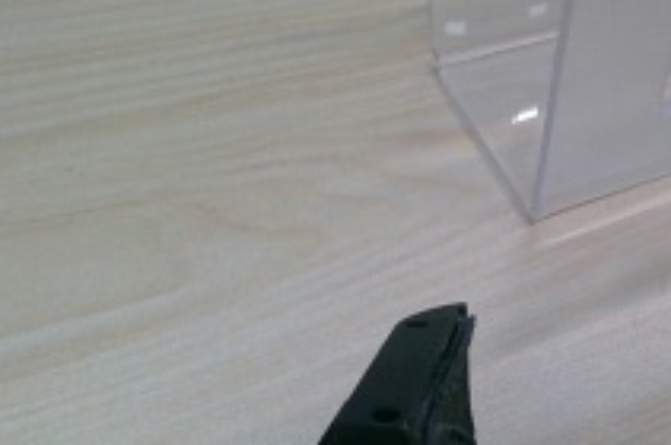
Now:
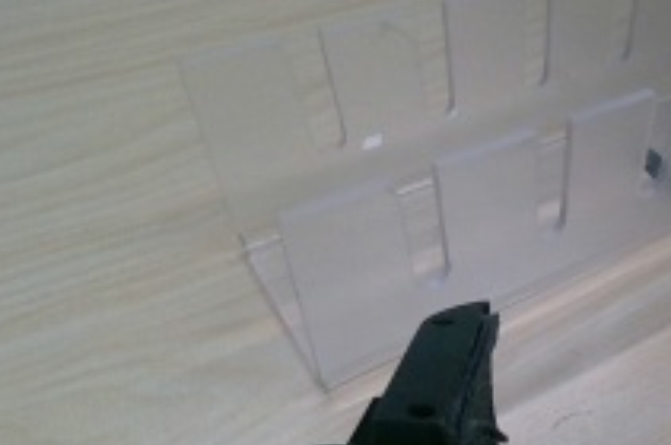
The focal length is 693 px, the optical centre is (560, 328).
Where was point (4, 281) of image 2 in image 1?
[188, 59]
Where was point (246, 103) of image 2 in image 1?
out of view
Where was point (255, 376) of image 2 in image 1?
[450, 190]
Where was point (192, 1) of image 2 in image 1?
out of view
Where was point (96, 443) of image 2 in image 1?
[290, 234]
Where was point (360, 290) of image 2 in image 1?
[608, 93]
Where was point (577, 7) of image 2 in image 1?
out of view
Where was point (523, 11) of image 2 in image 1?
out of view
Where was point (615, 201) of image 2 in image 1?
out of view
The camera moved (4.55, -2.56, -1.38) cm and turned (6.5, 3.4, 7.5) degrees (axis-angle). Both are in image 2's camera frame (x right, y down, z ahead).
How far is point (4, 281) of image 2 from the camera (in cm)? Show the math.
In image 1: (188, 59)
Lens distortion: small
With the camera's turn undone = (188, 59) rotated by (-6.5, -3.4, -7.5) degrees = (119, 191)
Shift in x = 119 - 4 = 115 px
Pixels from centre = 119 - 560 = -441 px
Depth = (focal length * move right - pixels from centre * move ahead) / shift = (693 * 4.55 - (-441) * (-1.38)) / 115 = (3153.15 - 608.58) / 115 = 2544.57 / 115 = 22.1 cm
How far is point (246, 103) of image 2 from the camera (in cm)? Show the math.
In image 1: out of view, so can't triangulate
Estimated depth: about 19.3 cm
